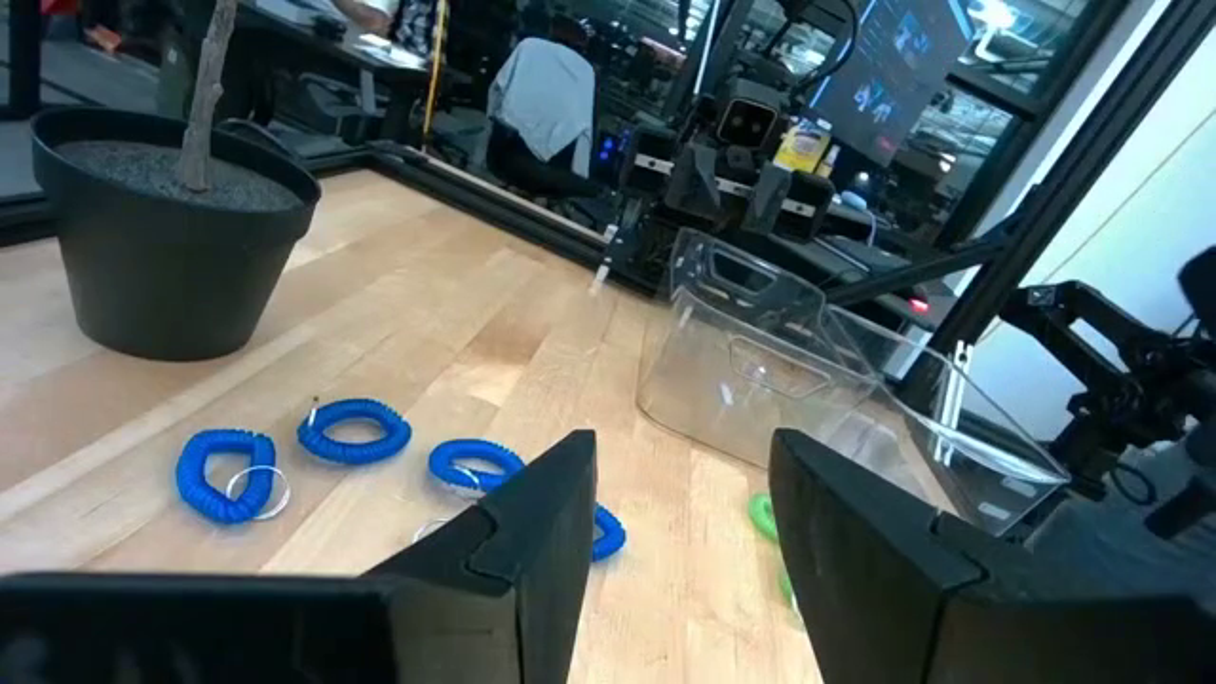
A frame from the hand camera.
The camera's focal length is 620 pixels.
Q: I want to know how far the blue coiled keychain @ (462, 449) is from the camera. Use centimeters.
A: 34.3 cm
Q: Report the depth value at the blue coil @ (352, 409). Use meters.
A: 0.331 m
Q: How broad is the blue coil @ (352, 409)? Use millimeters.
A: 57 mm
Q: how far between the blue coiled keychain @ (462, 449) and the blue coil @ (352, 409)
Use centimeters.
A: 6.3 cm
